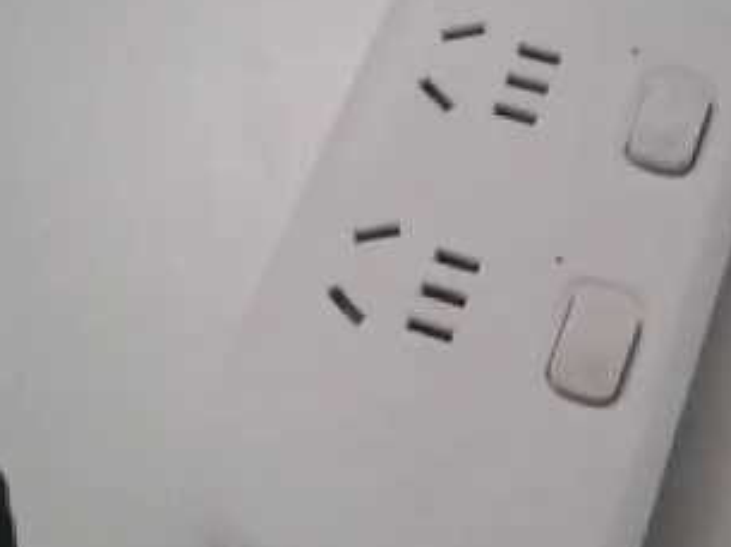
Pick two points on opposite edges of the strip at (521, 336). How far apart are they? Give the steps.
True size ≈ 7.0 cm
Edges: (271, 260), (688, 387)
Apparent size = √((688 - 271)² + (387 - 260)²) = 436 px
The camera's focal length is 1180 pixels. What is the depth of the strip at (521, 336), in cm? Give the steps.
Depth = focal length × true size / apparent size = 1180 × 7.0 / 436 = 18.9 cm
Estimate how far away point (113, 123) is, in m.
0.247
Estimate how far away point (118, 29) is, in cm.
25.6
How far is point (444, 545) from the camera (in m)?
0.175
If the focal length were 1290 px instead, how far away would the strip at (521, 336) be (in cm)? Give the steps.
Depth = focal length × true size / apparent size = 1290 × 7.0 / 436 = 20.7 cm
